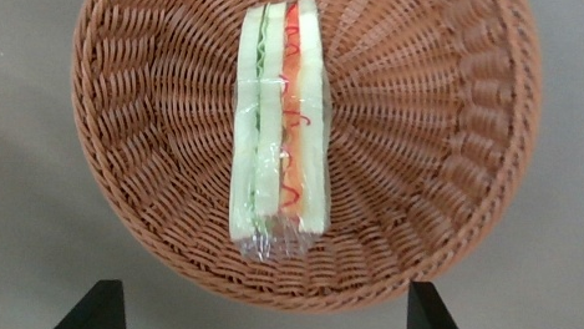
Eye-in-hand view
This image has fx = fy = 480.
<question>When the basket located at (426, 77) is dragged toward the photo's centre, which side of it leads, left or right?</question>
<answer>Left.</answer>
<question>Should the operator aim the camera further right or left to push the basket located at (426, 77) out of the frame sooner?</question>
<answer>Left.</answer>
